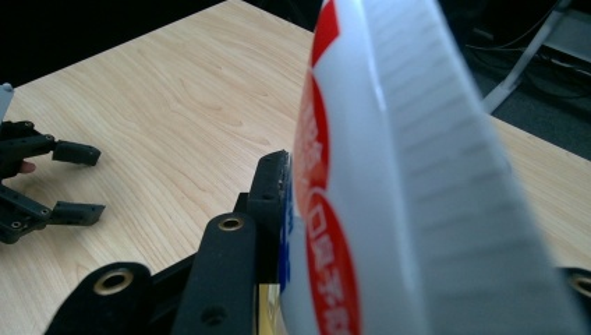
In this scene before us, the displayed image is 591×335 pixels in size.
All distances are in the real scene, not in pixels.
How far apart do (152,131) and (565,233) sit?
46.1cm

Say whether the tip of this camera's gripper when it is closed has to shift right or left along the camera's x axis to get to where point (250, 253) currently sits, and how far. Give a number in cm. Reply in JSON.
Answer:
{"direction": "left", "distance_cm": 1.9}

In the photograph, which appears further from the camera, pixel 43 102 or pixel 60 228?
pixel 43 102

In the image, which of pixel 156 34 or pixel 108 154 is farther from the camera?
pixel 156 34

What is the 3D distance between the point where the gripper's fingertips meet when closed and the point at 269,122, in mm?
285

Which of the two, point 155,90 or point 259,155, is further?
point 155,90

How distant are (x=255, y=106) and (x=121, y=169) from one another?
178mm

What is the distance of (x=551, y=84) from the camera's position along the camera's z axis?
1473 mm

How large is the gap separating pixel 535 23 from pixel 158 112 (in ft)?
5.793

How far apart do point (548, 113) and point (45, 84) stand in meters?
1.760

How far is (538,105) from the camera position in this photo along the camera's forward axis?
138.2cm

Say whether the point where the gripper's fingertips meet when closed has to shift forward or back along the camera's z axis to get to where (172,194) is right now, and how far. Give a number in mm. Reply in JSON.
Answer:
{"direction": "forward", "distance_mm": 207}

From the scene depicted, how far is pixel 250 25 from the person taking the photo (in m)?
0.538

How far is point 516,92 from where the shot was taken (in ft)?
4.702

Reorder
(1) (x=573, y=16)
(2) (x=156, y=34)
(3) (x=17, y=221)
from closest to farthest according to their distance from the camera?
(3) (x=17, y=221) < (2) (x=156, y=34) < (1) (x=573, y=16)

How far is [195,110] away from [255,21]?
0.247 metres

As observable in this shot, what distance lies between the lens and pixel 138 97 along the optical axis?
1.370 feet

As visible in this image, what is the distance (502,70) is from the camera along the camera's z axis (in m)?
1.495

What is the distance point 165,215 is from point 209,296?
271 mm

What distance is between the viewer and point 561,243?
0.287 metres

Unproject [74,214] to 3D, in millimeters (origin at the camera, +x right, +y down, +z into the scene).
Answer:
(-198, 42, 270)

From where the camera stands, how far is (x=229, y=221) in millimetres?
83

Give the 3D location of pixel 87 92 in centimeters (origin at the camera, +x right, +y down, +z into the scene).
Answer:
(-29.2, -10.4, 42.2)

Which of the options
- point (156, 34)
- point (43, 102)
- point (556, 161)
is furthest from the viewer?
point (156, 34)

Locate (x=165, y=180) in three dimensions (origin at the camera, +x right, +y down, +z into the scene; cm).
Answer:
(-14.2, 1.5, 33.0)

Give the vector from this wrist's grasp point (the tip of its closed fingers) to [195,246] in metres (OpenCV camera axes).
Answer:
(-0.101, 0.067, 0.170)

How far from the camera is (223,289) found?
60 mm
